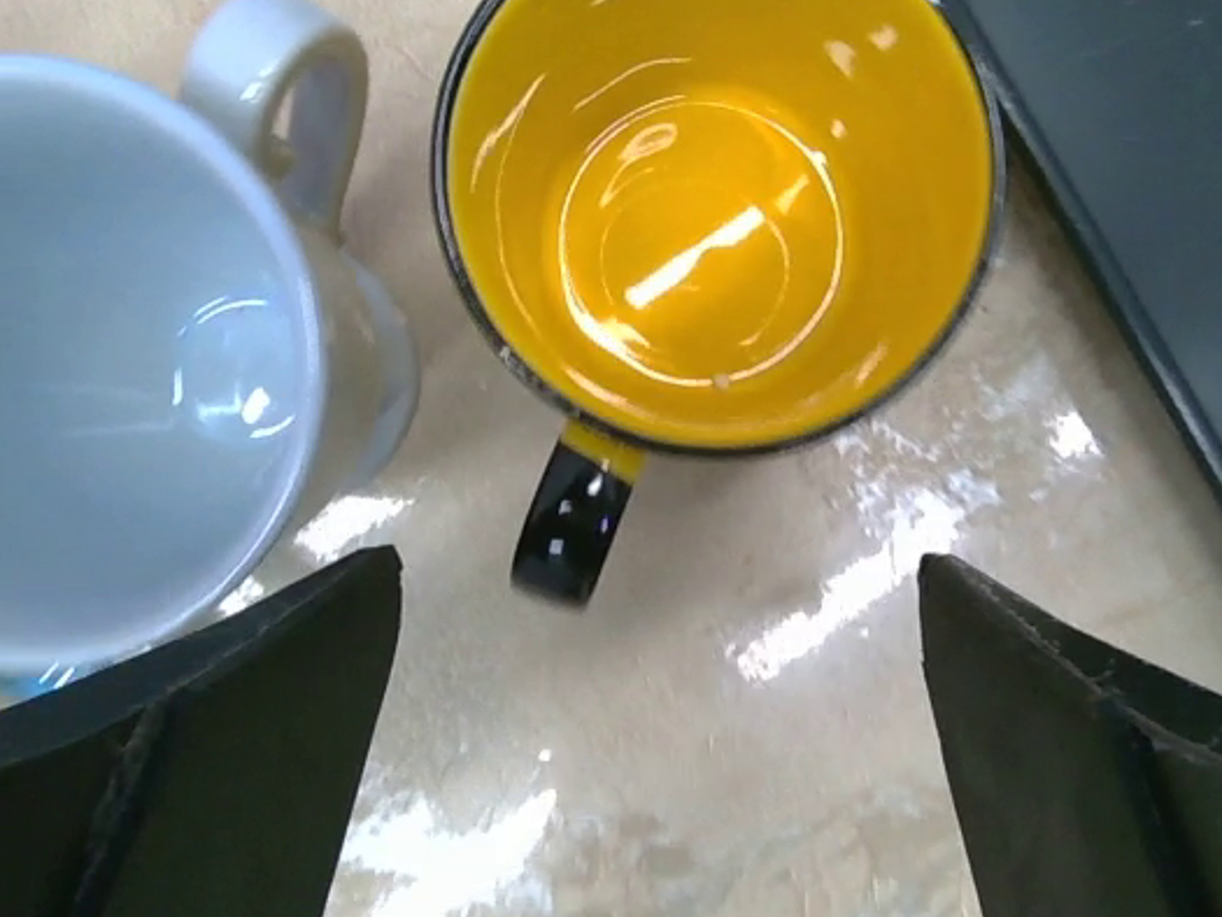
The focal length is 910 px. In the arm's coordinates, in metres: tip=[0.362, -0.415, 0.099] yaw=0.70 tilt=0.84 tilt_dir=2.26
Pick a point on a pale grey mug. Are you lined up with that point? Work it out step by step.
Pale grey mug: pixel (110, 347)
Going straight down, the gripper lands at: (663, 522)
Error right in the picture ≈ -0.108 m
Error up in the picture ≈ 0.039 m
Picture right, in the arm's axes = (cos(yaw), sin(yaw)) = (cos(0.70), sin(0.70)) = (0.765, 0.644)
Picture up, in the arm's axes = (-sin(yaw), cos(yaw)) = (-0.644, 0.765)
Move = error right × picture right + error up × picture up = -0.108 × (0.765, 0.644) + 0.039 × (-0.644, 0.765) = (-0.108, -0.040) m
Target = tip + move = (0.362, -0.415) + (-0.108, -0.040) = (0.254, -0.455) m
Distance to move = √((-0.108)² + (-0.040)²) = 0.115 m
Lined up (within 0.02 m)? 0.115 ≥ 0.02, so no
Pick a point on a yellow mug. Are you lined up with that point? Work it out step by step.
Yellow mug: pixel (720, 161)
Going straight down, the gripper lands at: (663, 522)
Error right in the picture ≈ 0.011 m
Error up in the picture ≈ 0.072 m
Picture right, in the arm's axes = (cos(yaw), sin(yaw)) = (cos(0.70), sin(0.70)) = (0.765, 0.644)
Picture up, in the arm's axes = (-sin(yaw), cos(yaw)) = (-0.644, 0.765)
Move = error right × picture right + error up × picture up = 0.011 × (0.765, 0.644) + 0.072 × (-0.644, 0.765) = (-0.038, 0.062) m
Target = tip + move = (0.362, -0.415) + (-0.038, 0.062) = (0.324, -0.353) m
Distance to move = √((-0.038)² + 0.062²) = 0.073 m
Lined up (within 0.02 m)? 0.073 ≥ 0.02, so no
